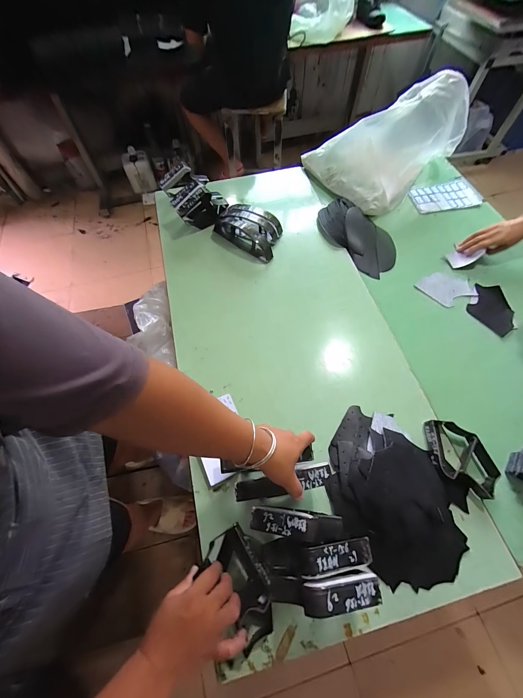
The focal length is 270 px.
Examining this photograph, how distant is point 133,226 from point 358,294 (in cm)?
160.2

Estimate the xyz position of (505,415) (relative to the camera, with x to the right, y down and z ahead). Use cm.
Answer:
(52.5, 14.3, 58.5)

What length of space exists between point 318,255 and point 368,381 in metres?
0.386

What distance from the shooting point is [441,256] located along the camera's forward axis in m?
0.763

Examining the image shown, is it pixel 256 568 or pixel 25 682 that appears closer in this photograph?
pixel 256 568

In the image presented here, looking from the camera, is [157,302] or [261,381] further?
[157,302]

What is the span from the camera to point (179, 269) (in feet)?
2.519

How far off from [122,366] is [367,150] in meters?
0.947

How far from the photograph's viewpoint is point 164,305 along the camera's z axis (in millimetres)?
741

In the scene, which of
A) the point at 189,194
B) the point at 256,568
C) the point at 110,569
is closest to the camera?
the point at 256,568

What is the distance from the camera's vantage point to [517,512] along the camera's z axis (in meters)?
0.506

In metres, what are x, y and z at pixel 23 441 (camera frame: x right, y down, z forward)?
(-0.327, 0.126, 0.373)

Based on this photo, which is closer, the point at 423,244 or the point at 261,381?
the point at 261,381

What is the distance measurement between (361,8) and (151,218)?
1.581 metres

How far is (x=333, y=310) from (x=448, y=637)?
1216mm

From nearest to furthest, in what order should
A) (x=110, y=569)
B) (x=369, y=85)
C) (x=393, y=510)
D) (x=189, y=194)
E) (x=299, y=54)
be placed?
(x=393, y=510)
(x=189, y=194)
(x=110, y=569)
(x=299, y=54)
(x=369, y=85)

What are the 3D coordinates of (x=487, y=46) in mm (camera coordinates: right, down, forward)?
(1137, -1516, 1368)

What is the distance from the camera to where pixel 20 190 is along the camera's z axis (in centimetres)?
168.5

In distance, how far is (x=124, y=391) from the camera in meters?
0.236

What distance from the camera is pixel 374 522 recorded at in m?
0.465

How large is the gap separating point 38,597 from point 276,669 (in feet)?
3.398

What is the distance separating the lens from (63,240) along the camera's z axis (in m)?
1.690

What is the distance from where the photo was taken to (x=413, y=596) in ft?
1.473
